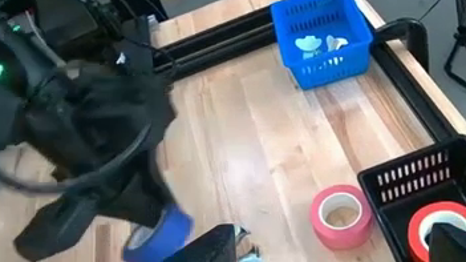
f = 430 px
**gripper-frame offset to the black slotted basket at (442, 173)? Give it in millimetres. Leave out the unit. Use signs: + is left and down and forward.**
-137, 104, 307

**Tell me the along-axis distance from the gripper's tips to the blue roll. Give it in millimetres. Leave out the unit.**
196

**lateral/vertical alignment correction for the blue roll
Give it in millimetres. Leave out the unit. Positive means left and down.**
129, 127

